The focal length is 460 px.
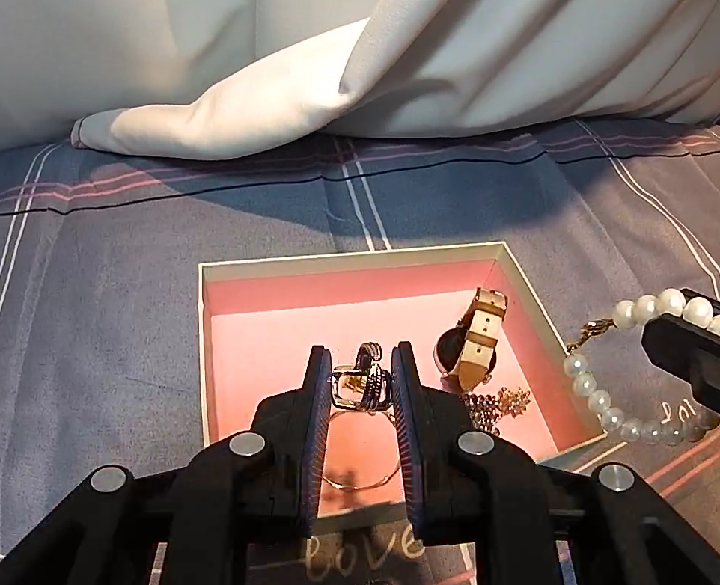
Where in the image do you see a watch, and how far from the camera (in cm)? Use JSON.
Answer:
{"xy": [476, 342], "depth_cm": 24.7}

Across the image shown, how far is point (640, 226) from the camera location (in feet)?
1.272

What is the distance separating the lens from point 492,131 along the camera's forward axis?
41.3 cm

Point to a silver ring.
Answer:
(360, 384)

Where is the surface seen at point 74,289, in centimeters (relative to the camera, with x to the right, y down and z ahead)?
(-21.0, 0.3, 29.5)

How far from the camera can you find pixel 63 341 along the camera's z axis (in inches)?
10.49

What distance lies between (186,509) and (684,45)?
58.7 cm

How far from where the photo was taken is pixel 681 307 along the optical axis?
0.375ft

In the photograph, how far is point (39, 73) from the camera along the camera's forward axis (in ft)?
0.966

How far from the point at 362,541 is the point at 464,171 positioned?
1.056ft

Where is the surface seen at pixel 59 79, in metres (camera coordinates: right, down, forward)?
(-0.268, -0.179, 0.311)

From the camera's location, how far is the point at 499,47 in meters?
0.278

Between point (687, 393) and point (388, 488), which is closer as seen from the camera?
point (388, 488)

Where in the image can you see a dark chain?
(498,402)

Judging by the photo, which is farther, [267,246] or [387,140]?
[387,140]

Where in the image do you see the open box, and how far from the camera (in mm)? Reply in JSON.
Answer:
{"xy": [287, 271], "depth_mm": 277}

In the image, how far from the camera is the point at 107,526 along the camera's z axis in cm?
6.0

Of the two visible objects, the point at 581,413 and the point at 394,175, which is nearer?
the point at 581,413

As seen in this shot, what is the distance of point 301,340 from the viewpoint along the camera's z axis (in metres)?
0.291

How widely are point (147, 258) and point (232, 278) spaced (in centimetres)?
9.5

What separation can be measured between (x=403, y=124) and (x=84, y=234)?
289 mm
